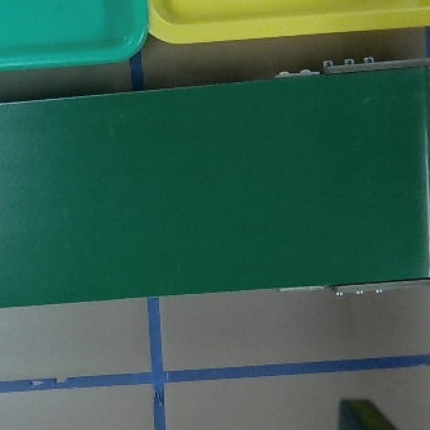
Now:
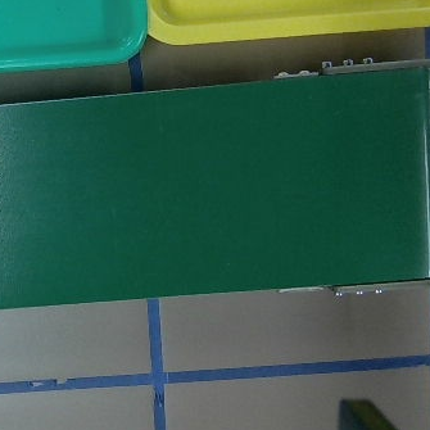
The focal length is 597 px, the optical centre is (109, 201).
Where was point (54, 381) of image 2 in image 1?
[54, 380]
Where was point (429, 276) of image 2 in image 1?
[428, 276]
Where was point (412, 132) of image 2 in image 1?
[413, 132]
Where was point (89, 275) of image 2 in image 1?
[89, 274]
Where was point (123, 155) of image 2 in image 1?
[124, 154]
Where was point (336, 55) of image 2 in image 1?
[337, 54]
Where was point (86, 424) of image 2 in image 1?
[86, 423]
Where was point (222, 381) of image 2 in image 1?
[222, 380]
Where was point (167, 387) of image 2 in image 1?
[167, 385]
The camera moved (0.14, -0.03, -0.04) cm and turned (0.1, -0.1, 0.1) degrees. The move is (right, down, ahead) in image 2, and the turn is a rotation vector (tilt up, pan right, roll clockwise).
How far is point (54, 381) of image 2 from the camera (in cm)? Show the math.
In image 1: (54, 380)
Lens distortion: small
With the camera's turn undone = (54, 380) rotated by (-0.1, 0.1, -0.1) degrees = (55, 381)
Shift in x = 55 - 54 = 1 px, too small to triangulate
Depth ~ 52.2 cm
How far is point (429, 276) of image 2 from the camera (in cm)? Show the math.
In image 1: (428, 276)
Lens distortion: small
With the camera's turn undone = (428, 276) rotated by (-0.1, 0.1, -0.1) degrees = (430, 277)
Shift in x = 430 - 429 = 1 px, too small to triangulate
Depth ~ 42.6 cm
